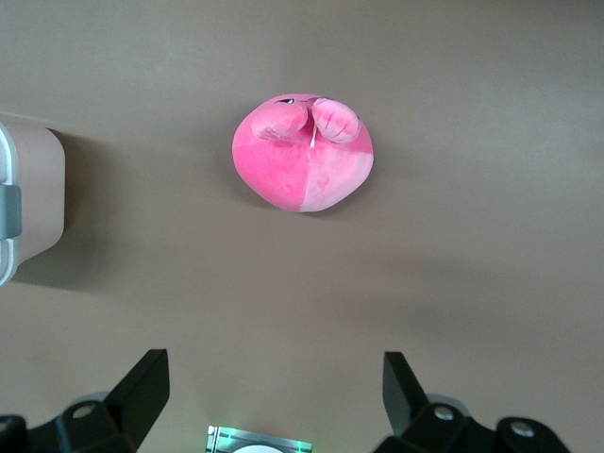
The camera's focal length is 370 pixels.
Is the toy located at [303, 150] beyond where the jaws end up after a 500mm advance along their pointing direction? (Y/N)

N.

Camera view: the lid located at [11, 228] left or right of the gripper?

Left.

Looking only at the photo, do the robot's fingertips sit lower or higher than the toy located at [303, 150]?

Lower.

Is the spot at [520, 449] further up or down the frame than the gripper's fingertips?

Down.

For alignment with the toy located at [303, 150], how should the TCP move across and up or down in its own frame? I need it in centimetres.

Right: 1.2cm, up: 11.8cm.

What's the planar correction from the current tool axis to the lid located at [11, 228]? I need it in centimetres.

Left: 33.7cm, up: 2.7cm.

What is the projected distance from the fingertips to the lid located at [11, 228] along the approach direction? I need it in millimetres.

~277mm.

